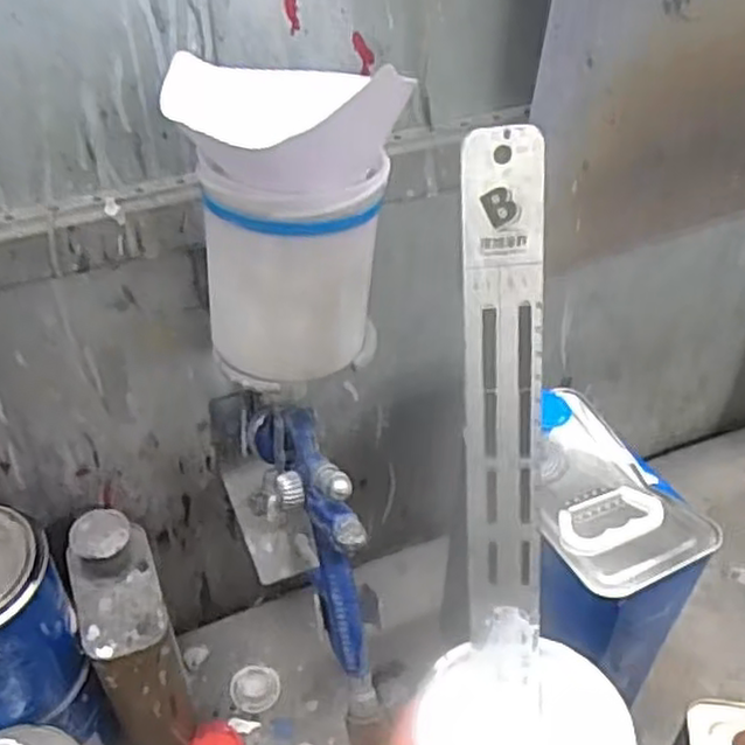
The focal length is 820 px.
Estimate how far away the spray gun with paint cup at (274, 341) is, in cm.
43.8
